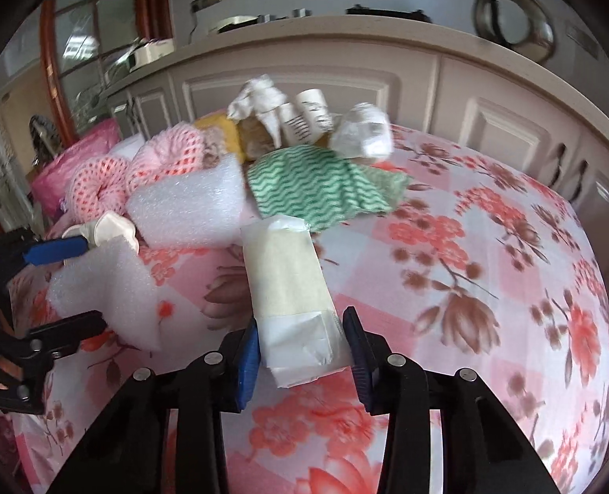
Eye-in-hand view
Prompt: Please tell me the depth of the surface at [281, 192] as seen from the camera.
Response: That's 8.0 inches.

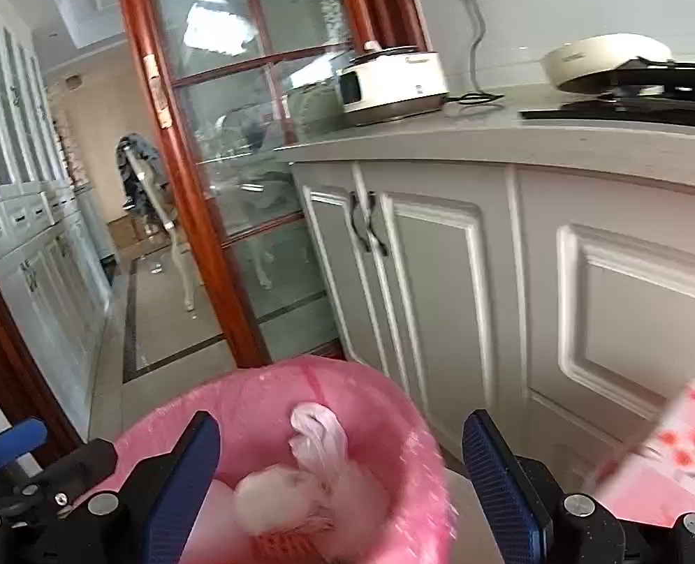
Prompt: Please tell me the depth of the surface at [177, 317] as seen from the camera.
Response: That's 97.2 inches.

